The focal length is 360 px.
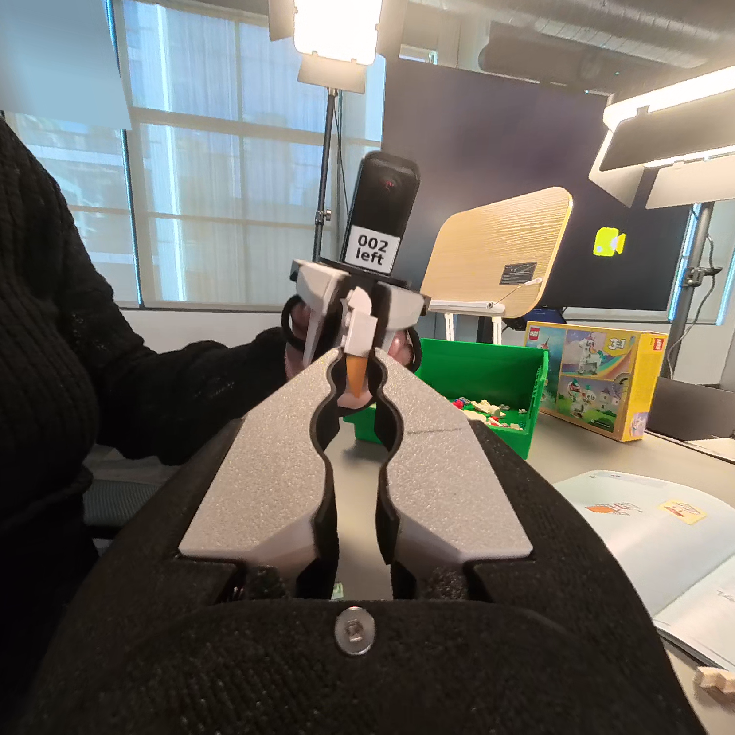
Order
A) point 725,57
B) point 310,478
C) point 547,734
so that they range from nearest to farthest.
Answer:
1. point 547,734
2. point 310,478
3. point 725,57

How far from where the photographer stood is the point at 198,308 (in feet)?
9.249

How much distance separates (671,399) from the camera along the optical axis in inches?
22.83

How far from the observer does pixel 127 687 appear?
0.042 m

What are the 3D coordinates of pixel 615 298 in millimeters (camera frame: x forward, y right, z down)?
(1976, 1334, -368)

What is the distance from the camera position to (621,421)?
0.465 m

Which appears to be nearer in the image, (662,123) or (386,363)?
(386,363)

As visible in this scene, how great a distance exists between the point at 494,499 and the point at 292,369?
9.01 inches

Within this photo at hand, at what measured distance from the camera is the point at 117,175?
257.5 centimetres

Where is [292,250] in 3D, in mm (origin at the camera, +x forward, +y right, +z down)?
(2950, -618, -951)

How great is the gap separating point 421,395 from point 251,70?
134.85 inches

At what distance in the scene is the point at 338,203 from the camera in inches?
117.67

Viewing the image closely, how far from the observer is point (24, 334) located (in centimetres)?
22.1

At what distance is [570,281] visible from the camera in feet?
6.209

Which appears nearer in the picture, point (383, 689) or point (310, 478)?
point (383, 689)

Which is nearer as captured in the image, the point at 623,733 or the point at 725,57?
the point at 623,733

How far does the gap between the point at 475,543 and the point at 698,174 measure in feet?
3.066

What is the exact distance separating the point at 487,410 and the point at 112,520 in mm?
501

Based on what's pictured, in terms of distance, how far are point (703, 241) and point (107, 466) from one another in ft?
4.411

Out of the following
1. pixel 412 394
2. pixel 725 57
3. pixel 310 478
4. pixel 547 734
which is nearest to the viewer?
pixel 547 734

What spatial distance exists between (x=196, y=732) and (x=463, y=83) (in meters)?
2.026

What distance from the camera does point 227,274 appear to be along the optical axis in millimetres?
2867

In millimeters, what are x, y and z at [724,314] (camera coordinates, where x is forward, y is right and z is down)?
(4157, 4008, -589)
